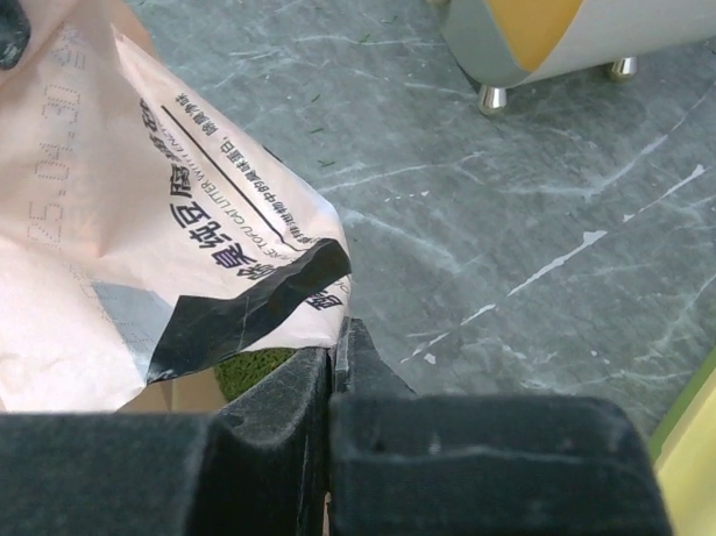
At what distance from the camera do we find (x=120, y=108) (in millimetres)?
148

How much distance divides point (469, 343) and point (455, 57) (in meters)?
0.232

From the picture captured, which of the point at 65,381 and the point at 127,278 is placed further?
the point at 127,278

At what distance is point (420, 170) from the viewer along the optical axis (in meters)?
0.404

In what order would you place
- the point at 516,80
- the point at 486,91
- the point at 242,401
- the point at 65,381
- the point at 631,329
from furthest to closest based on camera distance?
the point at 486,91, the point at 631,329, the point at 516,80, the point at 65,381, the point at 242,401

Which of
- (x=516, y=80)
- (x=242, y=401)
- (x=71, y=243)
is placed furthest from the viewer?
(x=516, y=80)

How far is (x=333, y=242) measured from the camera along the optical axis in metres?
0.165

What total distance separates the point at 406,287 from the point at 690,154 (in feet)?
0.907

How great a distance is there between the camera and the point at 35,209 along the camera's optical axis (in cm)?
12.8

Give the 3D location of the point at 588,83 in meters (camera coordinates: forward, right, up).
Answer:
(0.439, 0.203, 0.163)

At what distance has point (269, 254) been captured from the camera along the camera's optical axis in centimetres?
15.5

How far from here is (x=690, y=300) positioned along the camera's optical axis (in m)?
0.385

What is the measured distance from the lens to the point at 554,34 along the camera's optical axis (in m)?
0.288

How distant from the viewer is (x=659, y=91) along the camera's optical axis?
0.441 metres

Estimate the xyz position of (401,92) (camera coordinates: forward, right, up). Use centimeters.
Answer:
(42.4, 3.6, 14.8)

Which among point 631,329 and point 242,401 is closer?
point 242,401

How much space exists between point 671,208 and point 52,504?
1.544 ft

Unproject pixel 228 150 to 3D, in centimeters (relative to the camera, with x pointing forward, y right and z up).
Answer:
(17.5, -4.5, 4.1)

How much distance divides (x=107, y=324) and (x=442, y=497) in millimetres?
109

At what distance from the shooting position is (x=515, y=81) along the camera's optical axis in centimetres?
34.3

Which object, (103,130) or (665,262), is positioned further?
(665,262)

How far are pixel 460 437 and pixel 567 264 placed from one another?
387mm

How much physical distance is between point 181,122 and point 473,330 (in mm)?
261
